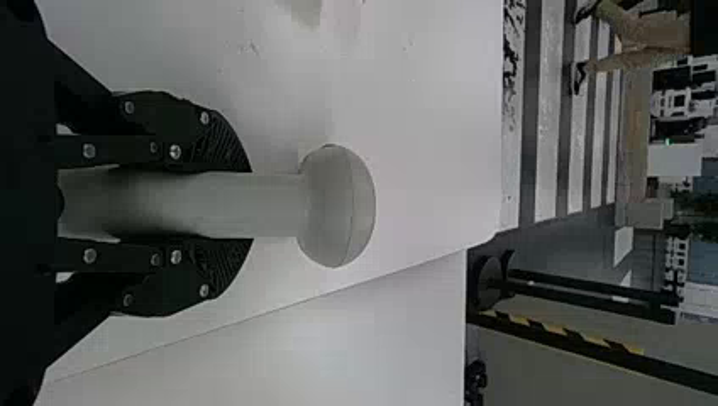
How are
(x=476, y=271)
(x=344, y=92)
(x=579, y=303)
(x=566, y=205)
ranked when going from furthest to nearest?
(x=566, y=205)
(x=476, y=271)
(x=579, y=303)
(x=344, y=92)

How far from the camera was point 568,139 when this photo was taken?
3.399 meters

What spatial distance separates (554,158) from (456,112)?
310.7cm

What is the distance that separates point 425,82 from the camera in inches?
14.62

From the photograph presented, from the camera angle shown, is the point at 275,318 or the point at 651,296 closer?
the point at 275,318

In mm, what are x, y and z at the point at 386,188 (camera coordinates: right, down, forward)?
(20, -12, 336)

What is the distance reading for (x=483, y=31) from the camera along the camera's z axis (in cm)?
45.5

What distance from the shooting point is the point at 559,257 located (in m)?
3.396

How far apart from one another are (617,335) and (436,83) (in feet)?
7.055

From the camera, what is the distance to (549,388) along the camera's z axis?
6.496ft

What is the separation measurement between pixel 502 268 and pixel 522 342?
0.495m

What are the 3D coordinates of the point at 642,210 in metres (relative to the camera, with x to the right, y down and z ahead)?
(4.146, 0.138, 5.441)

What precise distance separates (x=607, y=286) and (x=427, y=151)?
2.287 metres

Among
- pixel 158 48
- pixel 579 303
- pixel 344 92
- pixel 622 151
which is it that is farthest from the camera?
pixel 622 151

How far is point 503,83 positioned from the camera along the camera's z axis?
2302 mm

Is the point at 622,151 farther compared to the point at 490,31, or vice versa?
the point at 622,151

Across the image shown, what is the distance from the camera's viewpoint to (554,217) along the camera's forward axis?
321.1cm

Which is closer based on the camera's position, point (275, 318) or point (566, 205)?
point (275, 318)

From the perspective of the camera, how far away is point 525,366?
207.5cm

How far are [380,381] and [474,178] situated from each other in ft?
0.863

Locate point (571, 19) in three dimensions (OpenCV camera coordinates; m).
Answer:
(1.806, -1.594, 3.185)

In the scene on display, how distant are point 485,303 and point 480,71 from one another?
1.987 meters

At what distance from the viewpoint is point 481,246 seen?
219.7 cm
